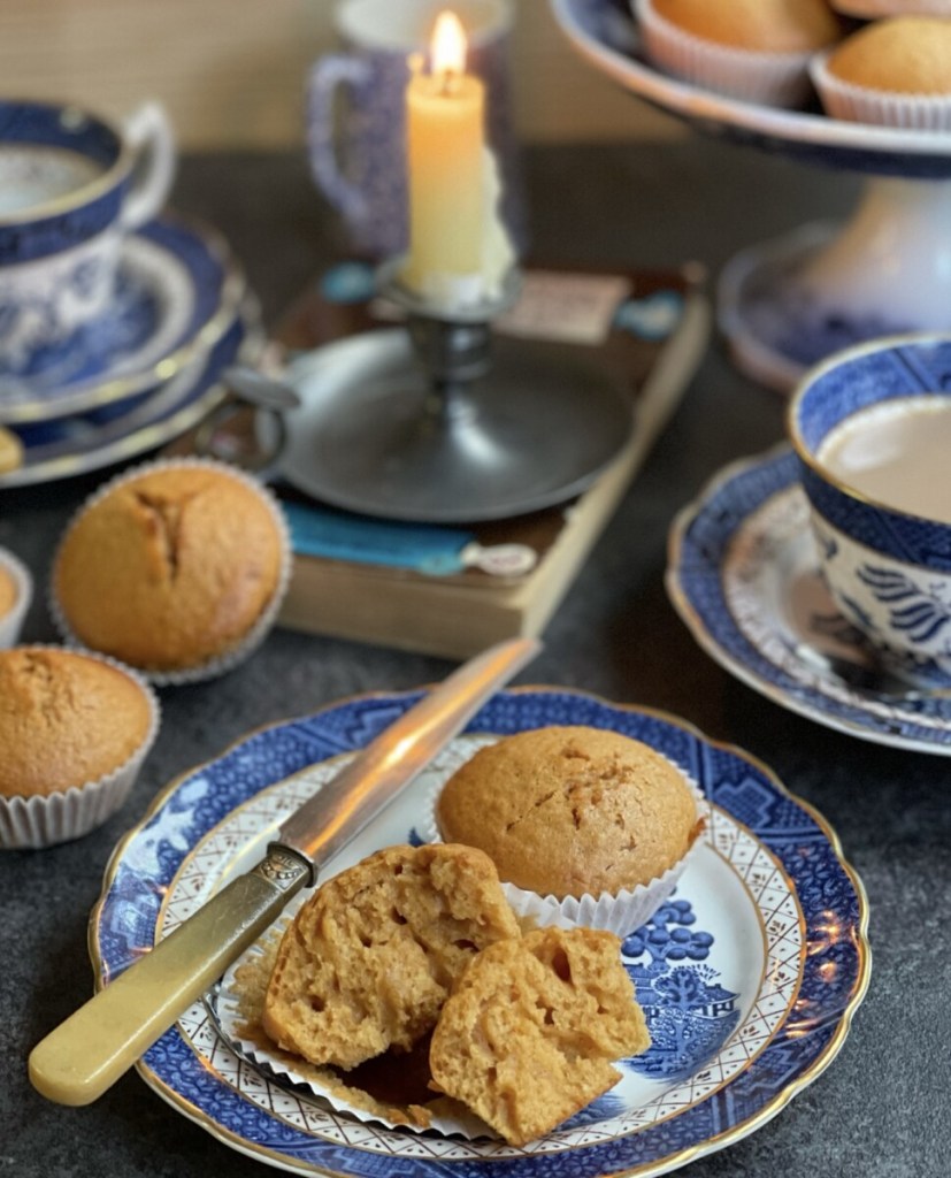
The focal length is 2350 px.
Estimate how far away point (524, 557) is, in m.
0.80
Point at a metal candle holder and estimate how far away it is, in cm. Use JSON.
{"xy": [452, 419], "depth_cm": 85.0}
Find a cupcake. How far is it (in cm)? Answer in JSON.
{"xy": [576, 825], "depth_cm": 65.6}
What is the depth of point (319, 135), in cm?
98.5
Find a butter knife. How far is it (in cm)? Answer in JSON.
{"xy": [259, 889], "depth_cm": 64.6}
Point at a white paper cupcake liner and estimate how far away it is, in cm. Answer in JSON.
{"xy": [590, 904], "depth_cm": 65.1}
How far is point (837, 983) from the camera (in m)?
0.63
